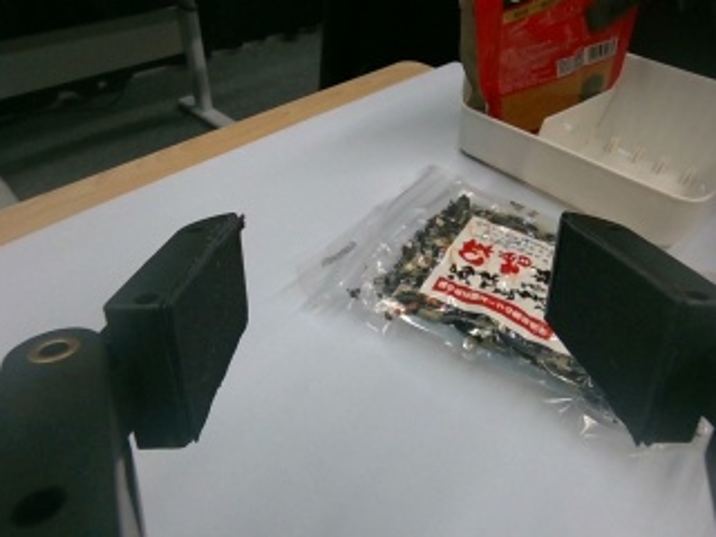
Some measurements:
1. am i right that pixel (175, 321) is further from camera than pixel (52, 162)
No.
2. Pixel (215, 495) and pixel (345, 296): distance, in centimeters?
13.7
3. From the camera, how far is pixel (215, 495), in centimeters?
22.5
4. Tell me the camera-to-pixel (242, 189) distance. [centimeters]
40.8
